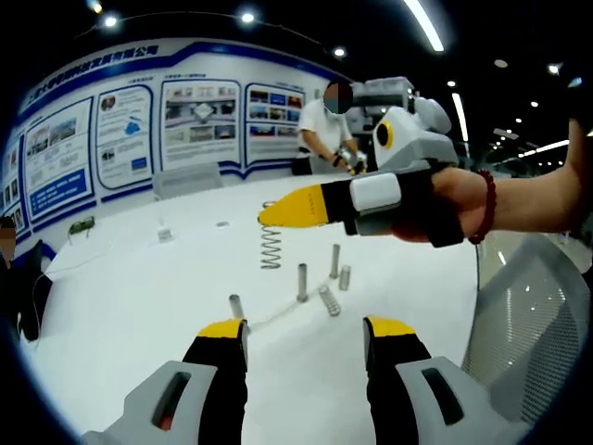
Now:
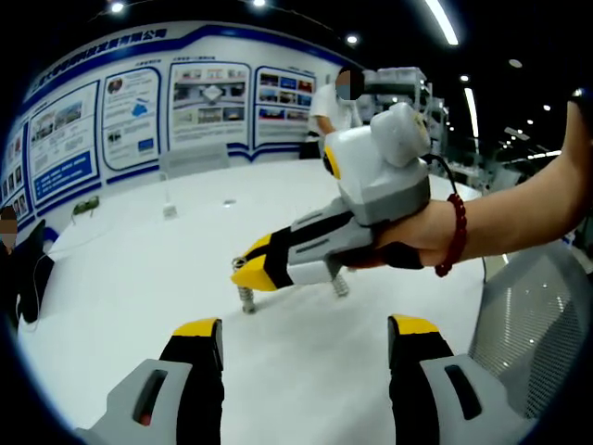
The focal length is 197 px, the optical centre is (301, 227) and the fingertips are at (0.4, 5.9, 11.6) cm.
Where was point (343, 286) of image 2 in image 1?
[335, 306]
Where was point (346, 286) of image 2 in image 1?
[338, 305]
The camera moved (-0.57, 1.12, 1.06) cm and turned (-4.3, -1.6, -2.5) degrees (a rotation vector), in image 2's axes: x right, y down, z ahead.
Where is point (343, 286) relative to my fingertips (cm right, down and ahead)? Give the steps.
In image 1: (335, 306)
Lens distortion: small
With the camera's turn undone = (335, 306) rotated by (4.3, 1.6, 2.5) degrees = (337, 291)
Parallax in x = 337 − 343 = -6 px, too small to triangulate
Depth by eye ≈ 24.3 cm
Right of the camera ≈ 5.4 cm
Down from the camera ≈ 7.7 cm
From the fingertips = (right, down, depth) − fingertips = (5.4, 7.7, 24.3) − (0.4, 5.9, 11.6) = (5.0, 1.8, 12.7) cm
Would the fingertips close on that exact spot? no
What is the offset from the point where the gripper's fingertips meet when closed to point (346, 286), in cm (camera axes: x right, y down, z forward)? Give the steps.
In image 1: (338, 305)
Lens distortion: small
With the camera's turn undone = (338, 305) rotated by (4.3, 1.6, 2.5) degrees = (340, 290)
Parallax in x = 340 − 346 = -6 px, too small to triangulate
Depth by eye ≈ 24.4 cm
Right of the camera ≈ 6.0 cm
Down from the camera ≈ 7.7 cm
From the fingertips = (right, down, depth) − fingertips = (6.0, 7.7, 24.4) − (0.4, 5.9, 11.6) = (5.6, 1.8, 12.8) cm
Would the fingertips close on that exact spot? no
